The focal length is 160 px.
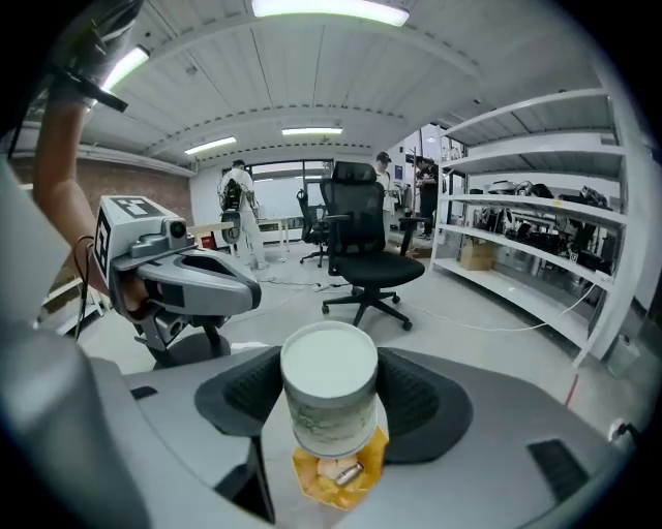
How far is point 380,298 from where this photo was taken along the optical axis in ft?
4.114

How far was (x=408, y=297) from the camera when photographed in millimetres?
1445

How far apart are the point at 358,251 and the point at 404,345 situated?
795mm

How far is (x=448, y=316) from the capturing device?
3.583ft

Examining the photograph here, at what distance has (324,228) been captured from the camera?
94.78 inches

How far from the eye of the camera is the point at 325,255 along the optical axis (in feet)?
9.667

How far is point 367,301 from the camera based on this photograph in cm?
111.6

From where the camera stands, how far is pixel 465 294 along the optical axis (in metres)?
1.361

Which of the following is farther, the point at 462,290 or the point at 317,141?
the point at 317,141

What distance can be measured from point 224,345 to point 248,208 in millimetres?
1927

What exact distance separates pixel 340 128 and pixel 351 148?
1858 mm

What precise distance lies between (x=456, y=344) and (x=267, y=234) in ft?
16.961

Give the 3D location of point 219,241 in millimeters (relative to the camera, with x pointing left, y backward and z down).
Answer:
(3454, -4328, -861)

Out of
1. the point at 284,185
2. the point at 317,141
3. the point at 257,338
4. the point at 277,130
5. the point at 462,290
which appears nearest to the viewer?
the point at 257,338

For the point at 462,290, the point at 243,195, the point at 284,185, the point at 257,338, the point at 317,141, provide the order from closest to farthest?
the point at 257,338 → the point at 462,290 → the point at 243,195 → the point at 317,141 → the point at 284,185

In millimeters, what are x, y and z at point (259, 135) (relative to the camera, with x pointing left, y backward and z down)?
(1780, -3082, -3415)

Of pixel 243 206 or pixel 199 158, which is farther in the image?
pixel 199 158

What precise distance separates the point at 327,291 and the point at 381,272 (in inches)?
35.77

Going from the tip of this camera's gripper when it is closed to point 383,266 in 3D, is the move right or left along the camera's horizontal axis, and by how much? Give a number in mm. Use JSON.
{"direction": "right", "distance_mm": 343}

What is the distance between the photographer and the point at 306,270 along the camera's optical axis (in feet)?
7.651

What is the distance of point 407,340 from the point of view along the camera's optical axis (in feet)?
3.034

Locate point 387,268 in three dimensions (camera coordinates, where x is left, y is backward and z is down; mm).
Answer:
(-349, -884, 0)

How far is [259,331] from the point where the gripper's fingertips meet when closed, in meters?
1.183

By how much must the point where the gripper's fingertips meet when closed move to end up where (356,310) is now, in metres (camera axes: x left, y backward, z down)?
(-0.247, -1.185, 0.310)

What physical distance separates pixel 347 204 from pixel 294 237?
4.126 m

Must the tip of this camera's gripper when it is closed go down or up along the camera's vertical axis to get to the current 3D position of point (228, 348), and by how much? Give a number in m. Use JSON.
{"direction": "down", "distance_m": 0.485}

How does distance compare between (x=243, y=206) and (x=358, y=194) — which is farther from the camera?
(x=243, y=206)
